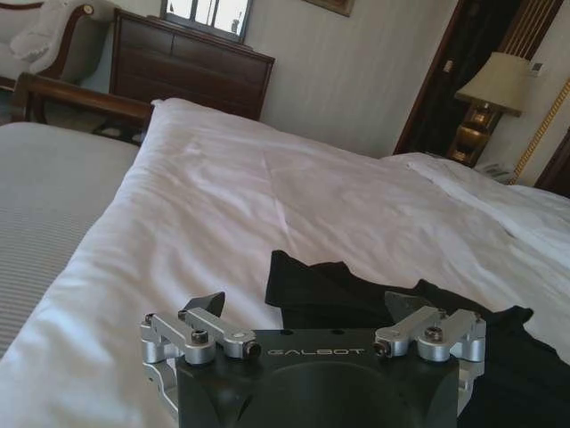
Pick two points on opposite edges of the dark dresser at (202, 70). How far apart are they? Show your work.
Actual size ~ 113.1 cm
Edge pixels: (113, 52), (267, 84)
Size in the image = sqrt((267 - 113)**2 + (84 - 52)**2) = 157 px
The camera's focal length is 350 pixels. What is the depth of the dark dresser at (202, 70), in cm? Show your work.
Distance = focal length * actual size / size in the image = 350 * 113.1 / 157 = 252.1 cm
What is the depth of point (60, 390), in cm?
26.9
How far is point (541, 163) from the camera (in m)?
2.136
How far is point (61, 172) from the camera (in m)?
0.949
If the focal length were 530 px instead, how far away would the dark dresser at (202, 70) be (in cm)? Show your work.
Distance = focal length * actual size / size in the image = 530 * 113.1 / 157 = 381.8 cm
